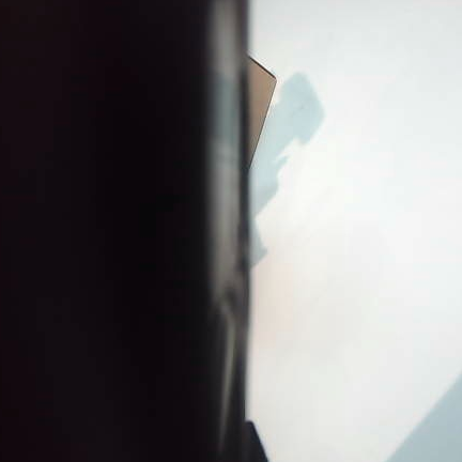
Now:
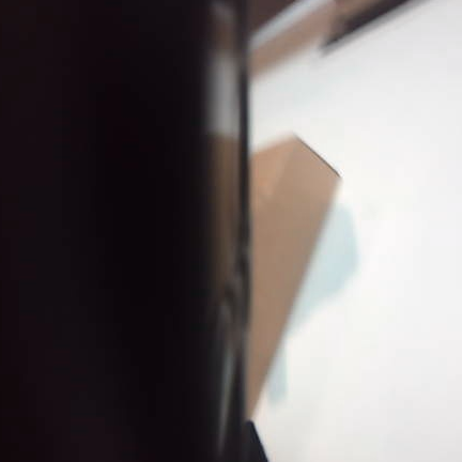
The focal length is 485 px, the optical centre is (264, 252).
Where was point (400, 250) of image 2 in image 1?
[329, 135]
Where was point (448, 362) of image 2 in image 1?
[378, 232]
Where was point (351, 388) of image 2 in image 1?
[288, 282]
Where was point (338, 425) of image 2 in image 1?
[278, 320]
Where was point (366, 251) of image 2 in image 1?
[297, 145]
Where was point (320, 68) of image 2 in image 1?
out of view
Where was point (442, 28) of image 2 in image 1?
out of view
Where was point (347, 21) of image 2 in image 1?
out of view
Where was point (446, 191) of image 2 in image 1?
[370, 64]
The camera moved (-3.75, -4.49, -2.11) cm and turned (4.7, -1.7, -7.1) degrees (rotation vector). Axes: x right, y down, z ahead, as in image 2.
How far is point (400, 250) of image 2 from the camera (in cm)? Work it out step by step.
Same point in image 1: (329, 135)
Lens distortion: small
With the camera's turn undone = (329, 135) rotated by (-4.7, 1.7, 7.1) degrees = (354, 185)
Disparity in y = 185 - 250 = -65 px
Pixels from centre = 185 - 252 = -67 px
Depth = (focal length × move down - pixels from centre × move ahead) / disparity = (485 × (-4.49) - (-67) × (-2.11)) / (-65) = (-2177.65 - 141.37) / (-65) = -2319.02 / (-65) = 35.7 cm
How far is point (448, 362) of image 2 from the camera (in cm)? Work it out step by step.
Same point in image 1: (378, 232)
Lens distortion: small
With the camera's turn undone = (378, 232) rotated by (-4.7, 1.7, 7.1) degrees = (393, 287)
Disparity in y = 287 - 362 = -75 px
Pixels from centre = 287 - 252 = 35 px
Depth = (focal length × move down - pixels from centre × move ahead) / disparity = (485 × (-4.49) - 35 × (-2.11)) / (-75) = (-2177.65 - (-73.85)) / (-75) = -2103.8 / (-75) = 28.1 cm
